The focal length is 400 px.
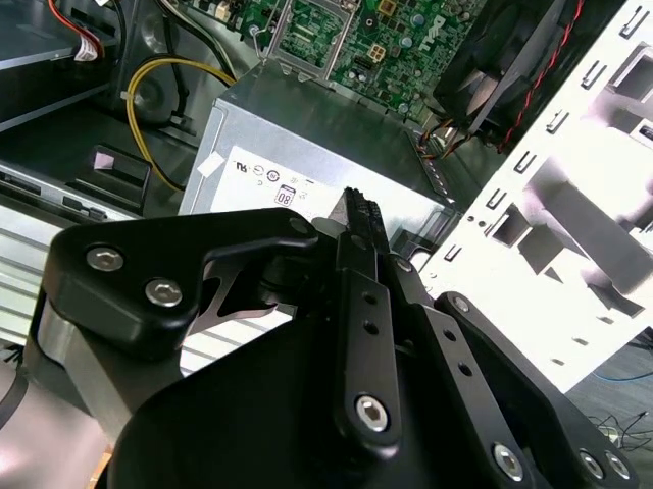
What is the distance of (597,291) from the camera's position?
16.67 inches

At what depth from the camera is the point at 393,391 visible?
0.070m

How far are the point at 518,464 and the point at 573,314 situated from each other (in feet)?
1.571

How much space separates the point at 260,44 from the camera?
31.4 centimetres

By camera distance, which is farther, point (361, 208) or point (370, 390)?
point (361, 208)

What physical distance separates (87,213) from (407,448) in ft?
0.722

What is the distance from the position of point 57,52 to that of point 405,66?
0.242m

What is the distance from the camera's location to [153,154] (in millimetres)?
324

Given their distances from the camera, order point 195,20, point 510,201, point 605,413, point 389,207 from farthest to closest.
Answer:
point 605,413
point 195,20
point 389,207
point 510,201

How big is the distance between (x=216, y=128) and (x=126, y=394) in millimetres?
164

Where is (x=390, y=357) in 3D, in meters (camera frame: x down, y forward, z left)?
(0.022, 0.078, -0.012)

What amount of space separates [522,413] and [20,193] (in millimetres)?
255

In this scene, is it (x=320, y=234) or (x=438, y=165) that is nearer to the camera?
(x=320, y=234)

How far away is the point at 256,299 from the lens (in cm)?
11.0

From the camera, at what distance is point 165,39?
0.321 m

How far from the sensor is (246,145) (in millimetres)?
209

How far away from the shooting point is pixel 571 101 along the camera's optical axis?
17.7 cm

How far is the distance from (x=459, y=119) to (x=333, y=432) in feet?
0.694

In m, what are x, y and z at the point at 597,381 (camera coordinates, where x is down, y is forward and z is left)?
(0.617, 1.766, -1.202)

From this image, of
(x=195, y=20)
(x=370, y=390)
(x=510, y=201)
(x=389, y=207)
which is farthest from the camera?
(x=195, y=20)

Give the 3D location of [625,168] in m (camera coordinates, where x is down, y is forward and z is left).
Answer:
(-0.067, 0.364, -0.273)

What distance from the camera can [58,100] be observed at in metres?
0.273
